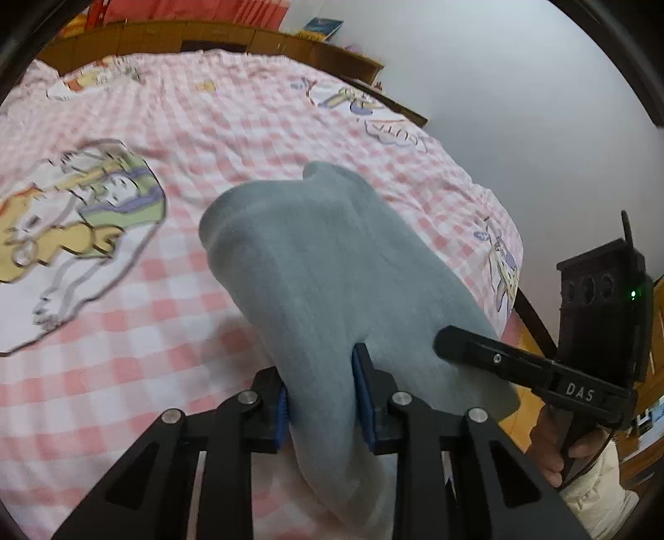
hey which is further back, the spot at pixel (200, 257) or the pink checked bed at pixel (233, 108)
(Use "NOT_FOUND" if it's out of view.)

The pink checked bed at pixel (233, 108).

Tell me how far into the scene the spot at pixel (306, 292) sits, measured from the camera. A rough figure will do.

104 mm.

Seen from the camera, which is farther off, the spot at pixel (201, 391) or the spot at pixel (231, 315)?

The spot at pixel (231, 315).

